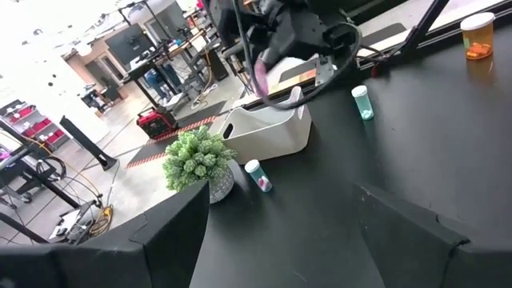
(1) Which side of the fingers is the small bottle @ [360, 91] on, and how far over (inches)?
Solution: About 6.8 inches to the right, I think.
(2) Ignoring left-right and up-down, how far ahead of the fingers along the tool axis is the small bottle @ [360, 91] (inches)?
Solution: About 14.8 inches along the axis.
